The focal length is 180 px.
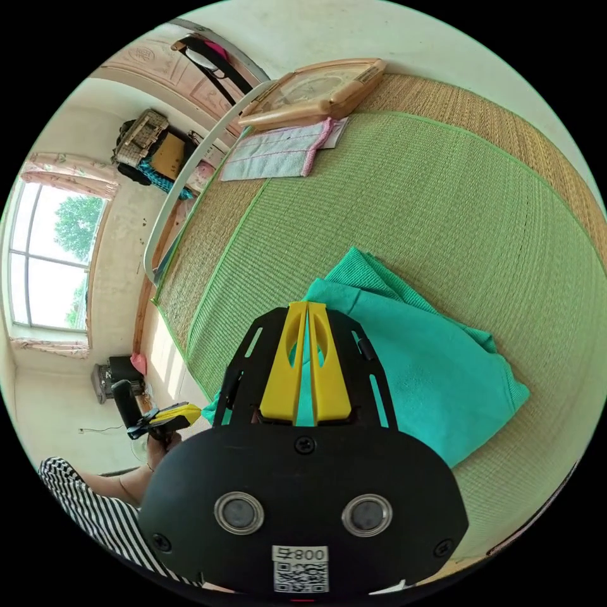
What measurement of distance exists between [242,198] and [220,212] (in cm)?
7.0

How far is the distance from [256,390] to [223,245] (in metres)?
0.33

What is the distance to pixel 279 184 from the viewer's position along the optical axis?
270 mm

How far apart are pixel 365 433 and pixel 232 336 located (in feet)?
0.90

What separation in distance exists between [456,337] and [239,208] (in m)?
0.41

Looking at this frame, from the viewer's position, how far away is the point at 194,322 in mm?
336

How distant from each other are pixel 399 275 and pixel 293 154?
0.28 metres

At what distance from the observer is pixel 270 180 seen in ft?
0.92

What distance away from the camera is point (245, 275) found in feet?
0.92

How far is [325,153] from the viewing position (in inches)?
9.08

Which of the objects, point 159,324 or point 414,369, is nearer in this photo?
point 414,369

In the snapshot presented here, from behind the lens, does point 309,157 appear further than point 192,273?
No

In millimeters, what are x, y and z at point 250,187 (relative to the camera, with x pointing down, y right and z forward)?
(-252, -115, 309)

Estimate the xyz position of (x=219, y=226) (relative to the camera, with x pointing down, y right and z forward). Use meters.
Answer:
(-0.181, -0.189, 0.338)

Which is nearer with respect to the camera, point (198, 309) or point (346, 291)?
point (346, 291)

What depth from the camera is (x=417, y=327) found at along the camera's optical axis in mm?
147

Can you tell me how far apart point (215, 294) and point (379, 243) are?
0.29 m

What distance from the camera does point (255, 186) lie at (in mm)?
302

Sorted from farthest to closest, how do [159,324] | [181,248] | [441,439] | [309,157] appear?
[159,324] > [181,248] > [309,157] > [441,439]

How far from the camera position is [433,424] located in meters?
0.13

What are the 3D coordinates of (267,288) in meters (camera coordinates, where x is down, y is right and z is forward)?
(-0.031, -0.056, 0.258)

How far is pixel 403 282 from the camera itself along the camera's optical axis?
0.525 feet

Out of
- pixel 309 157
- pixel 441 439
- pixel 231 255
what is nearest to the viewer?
pixel 441 439
